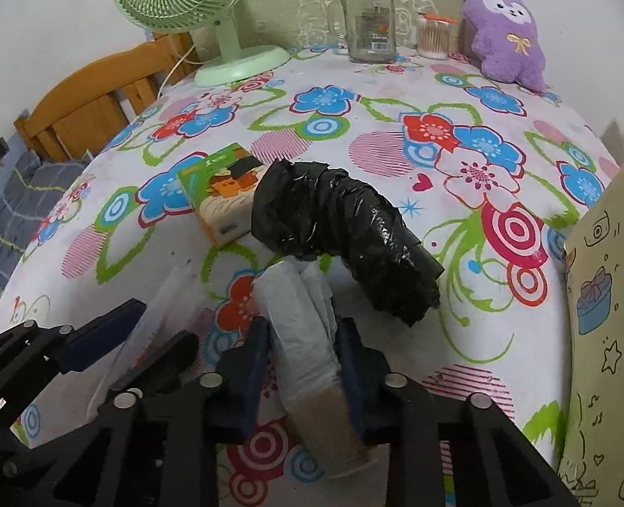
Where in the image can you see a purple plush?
(506, 29)

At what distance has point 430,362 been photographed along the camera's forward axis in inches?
4.55

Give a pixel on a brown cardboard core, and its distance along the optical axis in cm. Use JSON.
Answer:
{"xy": [330, 429], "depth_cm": 9.2}

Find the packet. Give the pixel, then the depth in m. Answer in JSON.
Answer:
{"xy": [164, 294], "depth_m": 0.153}

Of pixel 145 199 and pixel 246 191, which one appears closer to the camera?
pixel 246 191

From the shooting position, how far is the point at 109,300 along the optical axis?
6.22 inches

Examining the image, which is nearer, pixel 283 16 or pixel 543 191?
pixel 543 191

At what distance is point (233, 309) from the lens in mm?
145

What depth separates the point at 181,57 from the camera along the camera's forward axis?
0.463 m

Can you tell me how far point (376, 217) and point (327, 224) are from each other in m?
0.024

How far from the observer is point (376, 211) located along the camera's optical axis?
0.112 m

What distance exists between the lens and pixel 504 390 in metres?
0.100

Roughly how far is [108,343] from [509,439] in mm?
164

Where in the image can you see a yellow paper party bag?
(620, 308)

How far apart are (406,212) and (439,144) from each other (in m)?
0.090

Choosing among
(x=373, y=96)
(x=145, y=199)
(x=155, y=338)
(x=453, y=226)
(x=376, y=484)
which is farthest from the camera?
(x=373, y=96)

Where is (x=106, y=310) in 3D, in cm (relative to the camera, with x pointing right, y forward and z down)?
(-13.8, 15.3, 3.9)

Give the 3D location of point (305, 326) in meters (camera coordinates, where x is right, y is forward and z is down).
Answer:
(-0.003, 0.111, 0.029)

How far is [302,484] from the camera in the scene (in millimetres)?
90

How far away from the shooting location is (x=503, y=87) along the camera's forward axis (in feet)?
0.969

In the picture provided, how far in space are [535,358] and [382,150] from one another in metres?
0.180
